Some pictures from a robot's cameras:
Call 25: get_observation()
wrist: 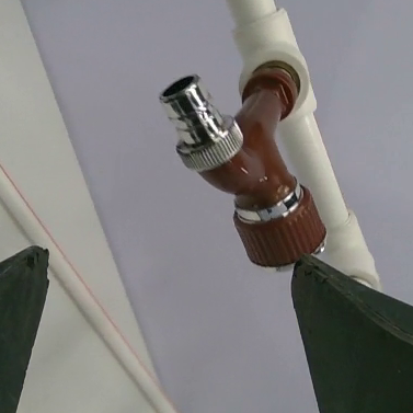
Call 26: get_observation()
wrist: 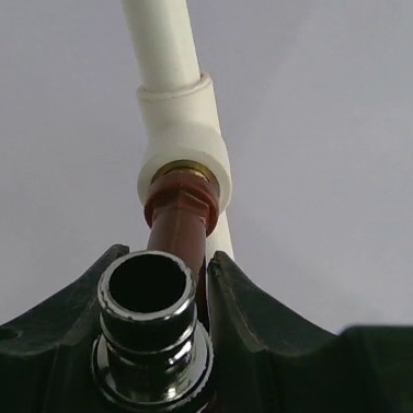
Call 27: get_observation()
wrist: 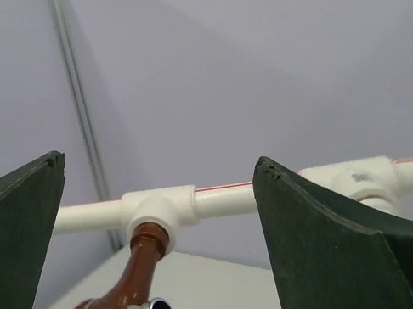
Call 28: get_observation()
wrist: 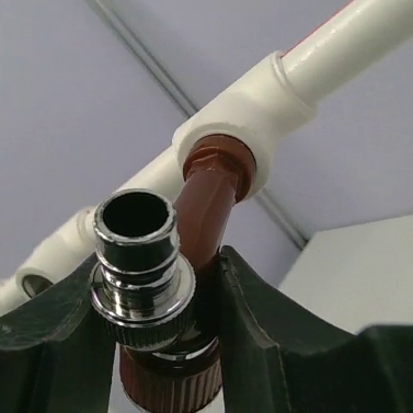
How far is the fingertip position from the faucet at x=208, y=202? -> About 2.6 cm from the faucet at x=208, y=202.
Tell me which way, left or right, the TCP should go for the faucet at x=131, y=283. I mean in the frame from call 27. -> Left, as far as I can tell.
